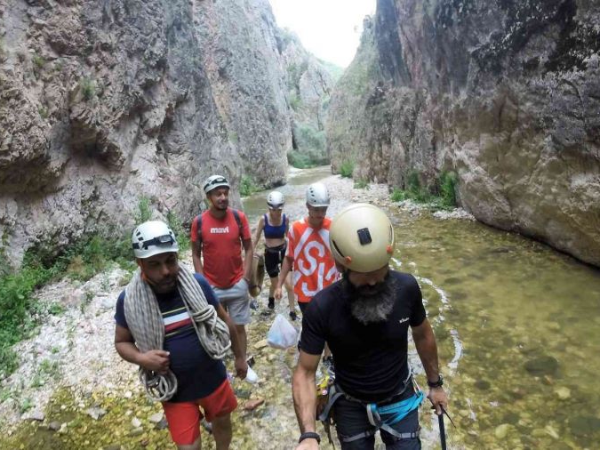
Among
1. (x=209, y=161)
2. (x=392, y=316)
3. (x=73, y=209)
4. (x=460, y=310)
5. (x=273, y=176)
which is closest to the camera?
(x=392, y=316)

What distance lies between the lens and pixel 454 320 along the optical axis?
6010 mm

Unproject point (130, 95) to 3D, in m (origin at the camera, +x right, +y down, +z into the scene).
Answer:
(-3.87, -2.95, 10.19)

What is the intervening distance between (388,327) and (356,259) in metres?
0.44

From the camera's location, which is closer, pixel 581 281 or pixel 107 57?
pixel 581 281

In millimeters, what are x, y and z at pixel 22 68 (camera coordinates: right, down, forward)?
(-4592, -2601, 7447)

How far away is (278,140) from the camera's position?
32.1 m

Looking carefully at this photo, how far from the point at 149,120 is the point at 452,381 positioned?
935cm

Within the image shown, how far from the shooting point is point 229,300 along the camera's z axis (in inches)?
190

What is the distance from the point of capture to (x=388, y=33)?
18.0 m

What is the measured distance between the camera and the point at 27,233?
7282 millimetres

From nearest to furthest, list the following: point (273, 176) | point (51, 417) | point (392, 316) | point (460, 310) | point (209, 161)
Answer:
point (392, 316)
point (51, 417)
point (460, 310)
point (209, 161)
point (273, 176)

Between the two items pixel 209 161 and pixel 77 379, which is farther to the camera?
pixel 209 161

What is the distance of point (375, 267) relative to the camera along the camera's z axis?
2.12m

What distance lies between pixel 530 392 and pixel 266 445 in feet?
8.58

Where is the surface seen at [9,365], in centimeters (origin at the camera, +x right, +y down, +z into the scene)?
(-335, 162, 519)

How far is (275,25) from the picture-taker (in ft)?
156

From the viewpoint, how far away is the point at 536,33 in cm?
814

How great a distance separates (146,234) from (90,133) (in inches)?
278

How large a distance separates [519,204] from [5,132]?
9395 millimetres

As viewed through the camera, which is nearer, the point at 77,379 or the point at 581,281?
the point at 77,379

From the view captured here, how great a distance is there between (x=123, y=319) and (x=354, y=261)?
5.46 ft

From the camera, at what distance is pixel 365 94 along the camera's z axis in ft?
74.8
